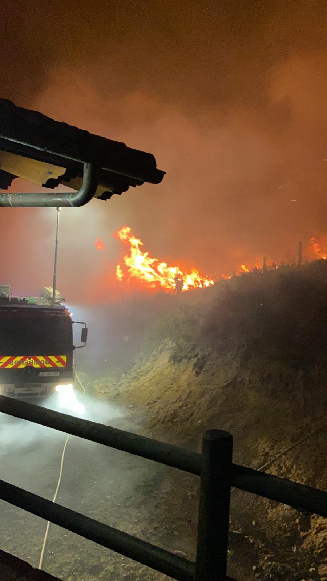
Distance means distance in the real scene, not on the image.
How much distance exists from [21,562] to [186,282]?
27.7 m

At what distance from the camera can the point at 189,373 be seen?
36.4 ft

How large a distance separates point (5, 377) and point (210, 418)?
200 inches

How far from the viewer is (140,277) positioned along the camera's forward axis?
37.8 meters

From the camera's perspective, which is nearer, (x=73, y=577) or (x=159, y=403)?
(x=73, y=577)

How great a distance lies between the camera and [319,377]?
7.46 metres

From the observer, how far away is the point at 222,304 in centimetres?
1266

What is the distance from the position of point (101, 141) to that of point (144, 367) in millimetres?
12323

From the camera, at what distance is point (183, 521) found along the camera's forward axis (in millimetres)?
5281

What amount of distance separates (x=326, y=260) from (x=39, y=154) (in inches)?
615

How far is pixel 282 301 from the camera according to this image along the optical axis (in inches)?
429

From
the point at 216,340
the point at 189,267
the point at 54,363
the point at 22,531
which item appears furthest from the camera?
the point at 189,267

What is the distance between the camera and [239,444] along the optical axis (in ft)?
23.2

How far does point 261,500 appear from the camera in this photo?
5.62 m

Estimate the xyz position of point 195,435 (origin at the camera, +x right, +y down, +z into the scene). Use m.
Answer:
(0.72, 3.30, 7.95)

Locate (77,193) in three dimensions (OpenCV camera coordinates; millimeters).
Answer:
(-770, -878, 3152)

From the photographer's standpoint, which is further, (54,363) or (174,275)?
(174,275)

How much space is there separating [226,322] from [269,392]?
3.80 m

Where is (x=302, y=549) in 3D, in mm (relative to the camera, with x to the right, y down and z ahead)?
(1795, 3340, 4512)

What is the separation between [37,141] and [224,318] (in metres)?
9.84

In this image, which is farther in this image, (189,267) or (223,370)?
(189,267)

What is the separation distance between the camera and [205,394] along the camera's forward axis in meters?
9.48

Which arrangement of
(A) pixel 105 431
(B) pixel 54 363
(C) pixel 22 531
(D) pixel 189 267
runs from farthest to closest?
1. (D) pixel 189 267
2. (B) pixel 54 363
3. (C) pixel 22 531
4. (A) pixel 105 431
